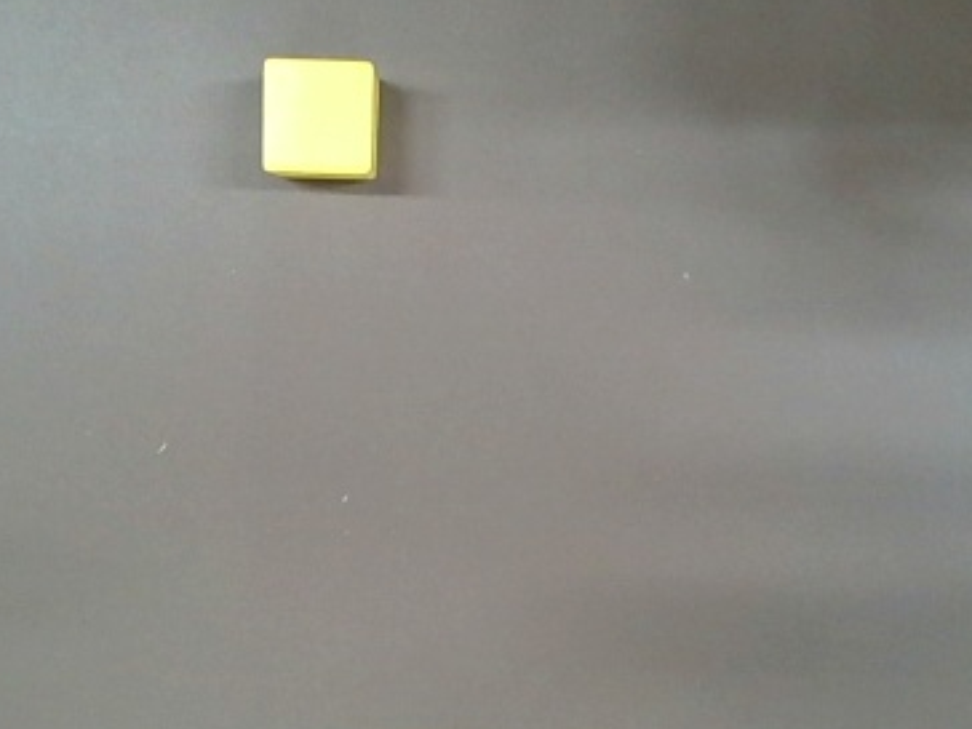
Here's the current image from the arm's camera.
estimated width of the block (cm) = 5.1
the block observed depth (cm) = 46.2
